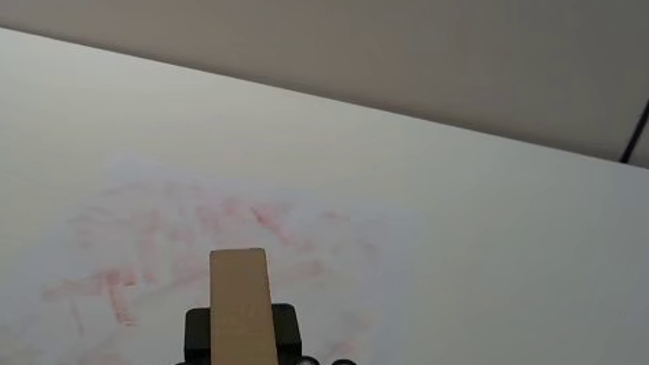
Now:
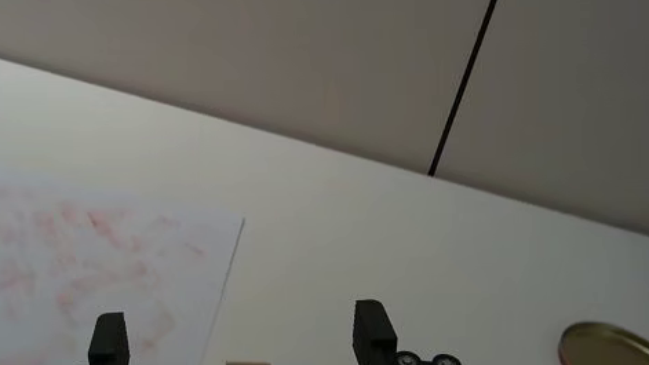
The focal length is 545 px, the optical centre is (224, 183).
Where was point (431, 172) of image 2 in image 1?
[625, 159]
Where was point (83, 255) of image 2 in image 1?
hidden
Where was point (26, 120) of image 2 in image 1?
[176, 117]
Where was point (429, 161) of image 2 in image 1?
[622, 148]
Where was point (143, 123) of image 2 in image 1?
[292, 115]
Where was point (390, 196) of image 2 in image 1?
[580, 186]
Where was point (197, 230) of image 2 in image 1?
[368, 226]
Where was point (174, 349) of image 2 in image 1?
[364, 353]
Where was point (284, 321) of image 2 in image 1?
[482, 326]
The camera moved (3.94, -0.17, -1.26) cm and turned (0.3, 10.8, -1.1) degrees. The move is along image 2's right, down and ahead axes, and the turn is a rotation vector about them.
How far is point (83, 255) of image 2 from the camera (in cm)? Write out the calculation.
Match in image 1: hidden, so can't triangulate
Depth by eye ~ 30.8 cm
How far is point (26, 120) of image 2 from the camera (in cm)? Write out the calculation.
Match in image 1: (176, 117)
Lens distortion: small
Corrected for the turn = (176, 117) rotated by (-0.3, -10.8, 1.1) degrees = (71, 116)
Disparity in x = 71 - 26 = 45 px
Pixels from centre = 71 - 224 = -153 px
Depth = (focal length * move right - pixels from centre * move ahead) / disparity = (545 * 3.94 - (-153) * (-1.26)) / 45 = (2147.3 - 192.78) / 45 = 1954.52 / 45 = 43.4 cm
